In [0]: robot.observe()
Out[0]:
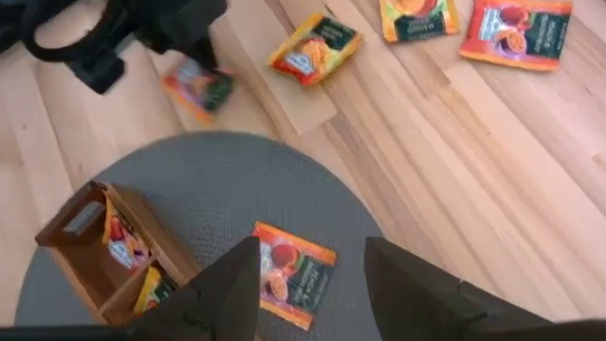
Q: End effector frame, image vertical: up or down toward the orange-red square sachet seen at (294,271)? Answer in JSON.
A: {"value": "down"}
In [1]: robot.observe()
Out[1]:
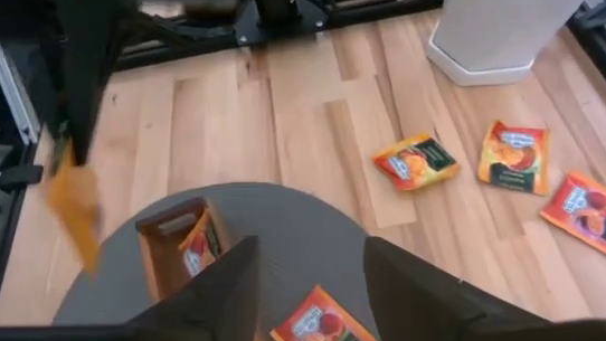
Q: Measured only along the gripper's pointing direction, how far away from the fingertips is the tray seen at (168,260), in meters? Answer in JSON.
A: {"value_m": 0.233}
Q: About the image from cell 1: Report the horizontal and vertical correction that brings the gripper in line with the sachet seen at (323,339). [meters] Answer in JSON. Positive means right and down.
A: {"right_m": 0.027, "down_m": 0.186}
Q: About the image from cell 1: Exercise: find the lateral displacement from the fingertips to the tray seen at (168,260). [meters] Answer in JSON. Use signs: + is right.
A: {"right_m": -0.130}
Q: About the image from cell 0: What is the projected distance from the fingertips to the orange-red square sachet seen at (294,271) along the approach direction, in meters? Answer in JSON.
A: {"value_m": 0.163}
